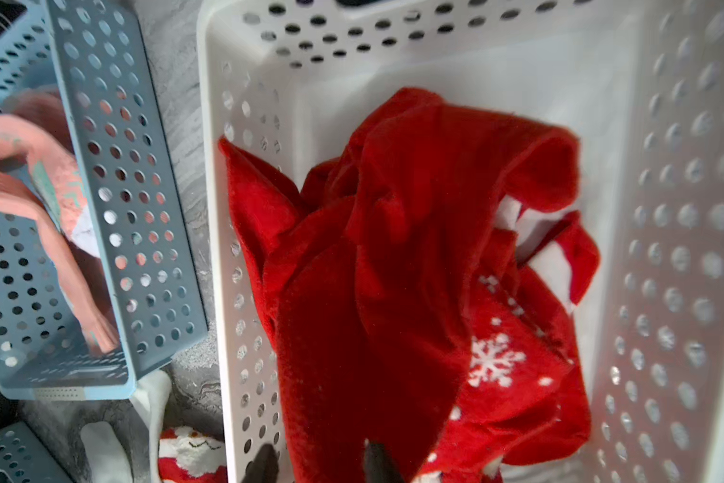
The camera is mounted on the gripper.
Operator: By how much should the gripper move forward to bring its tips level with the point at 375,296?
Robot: 50 millimeters.
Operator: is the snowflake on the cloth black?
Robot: no, the snowflake is white.
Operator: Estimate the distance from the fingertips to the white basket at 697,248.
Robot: Close to 147 millimeters.
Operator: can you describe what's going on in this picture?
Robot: a gripper is over a white plastic basket holding red fabric with a snowflake pattern, with a blue basket of pink fabric beside it on a grey marbled surface.
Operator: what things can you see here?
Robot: plastic baskets, red fabric, pink fabric, gripper tips
